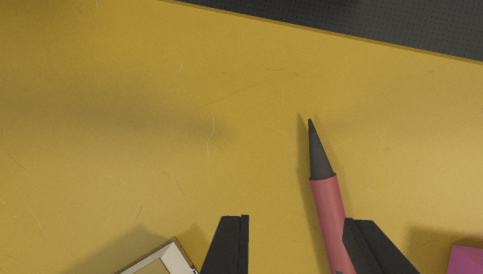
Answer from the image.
Q: How much distance separates the camera from the marker?
A: 14.5 cm.
Q: Compared with the jaws, is the marker on the left or the right?
A: Right.
Q: Up or down, going by the wrist camera, to point the end effector at the spot at pixel 409,250?
A: Down.
Q: Find the gripper displacement, left-right and up-down in the camera view, that aligns it with the spot at pixel 44,96.
A: Left 11.6 cm / up 2.1 cm.
Q: How far must the jaws travel forward to reach the level of the spot at pixel 420,149?
A: 6.5 cm.
Q: Does the ray from the fingers go within 4 cm of the spot at pixel 420,149?
A: No.
